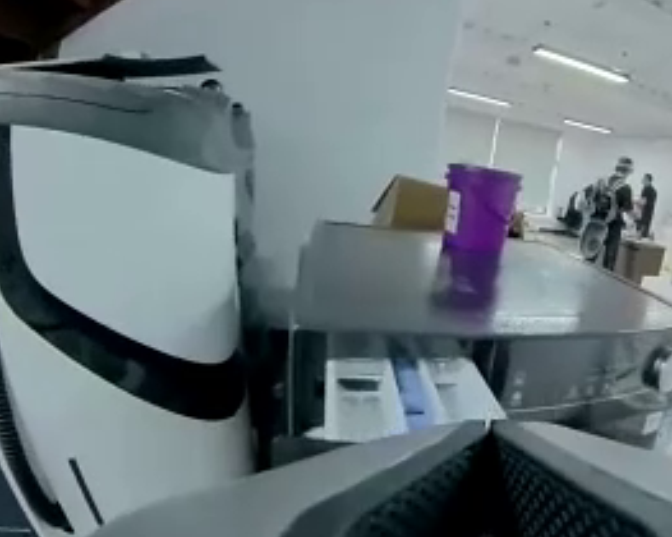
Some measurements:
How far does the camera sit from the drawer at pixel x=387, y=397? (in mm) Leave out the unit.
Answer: 368
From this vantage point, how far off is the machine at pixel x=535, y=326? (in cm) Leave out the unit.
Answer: 40.5
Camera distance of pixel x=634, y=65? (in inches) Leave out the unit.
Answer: 116.6
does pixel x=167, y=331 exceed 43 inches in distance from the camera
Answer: no
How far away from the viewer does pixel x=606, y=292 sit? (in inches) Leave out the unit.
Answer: 20.7
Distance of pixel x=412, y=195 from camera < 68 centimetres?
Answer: no
